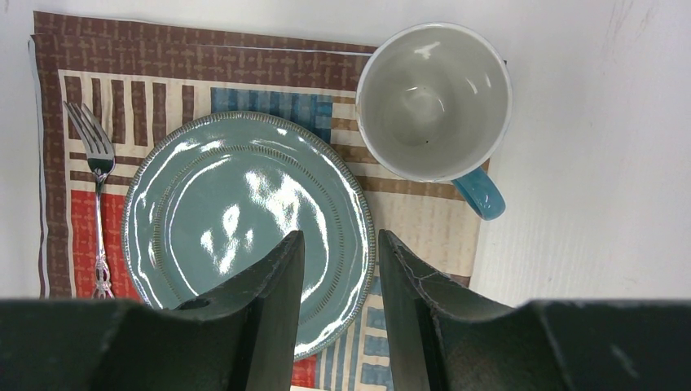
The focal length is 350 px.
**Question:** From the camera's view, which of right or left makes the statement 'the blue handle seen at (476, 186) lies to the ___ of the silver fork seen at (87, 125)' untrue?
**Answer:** left

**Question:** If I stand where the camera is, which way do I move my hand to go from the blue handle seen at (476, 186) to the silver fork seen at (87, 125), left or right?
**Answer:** left

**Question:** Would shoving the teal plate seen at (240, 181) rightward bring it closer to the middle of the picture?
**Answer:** yes

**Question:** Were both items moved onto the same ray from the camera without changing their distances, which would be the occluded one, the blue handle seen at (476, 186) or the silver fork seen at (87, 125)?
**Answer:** the silver fork

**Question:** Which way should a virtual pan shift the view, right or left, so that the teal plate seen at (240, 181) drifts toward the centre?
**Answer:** left

